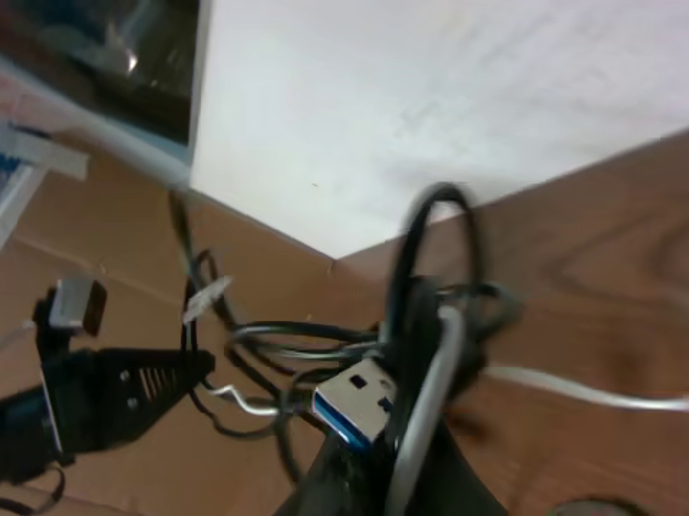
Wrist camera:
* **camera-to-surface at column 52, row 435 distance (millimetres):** 334
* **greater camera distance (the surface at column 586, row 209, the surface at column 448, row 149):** surface at column 448, row 149
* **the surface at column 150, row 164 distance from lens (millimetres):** 989
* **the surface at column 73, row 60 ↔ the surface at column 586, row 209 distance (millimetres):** 1001
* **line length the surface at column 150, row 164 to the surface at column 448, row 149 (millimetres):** 724
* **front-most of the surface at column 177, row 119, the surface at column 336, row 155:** surface at column 336, row 155
